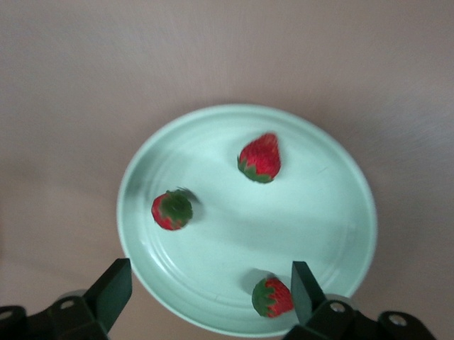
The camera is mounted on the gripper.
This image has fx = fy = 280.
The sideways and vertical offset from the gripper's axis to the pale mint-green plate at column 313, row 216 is 7.8 centimetres right and 2.2 centimetres up.
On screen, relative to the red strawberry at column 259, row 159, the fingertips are lower.
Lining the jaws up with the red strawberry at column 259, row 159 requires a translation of 3.1 centimetres right and 6.9 centimetres up.
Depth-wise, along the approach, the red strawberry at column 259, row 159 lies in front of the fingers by 3.4 centimetres.
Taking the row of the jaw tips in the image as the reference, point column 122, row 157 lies above it.
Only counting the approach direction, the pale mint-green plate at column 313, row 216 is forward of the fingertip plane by 6.1 centimetres.
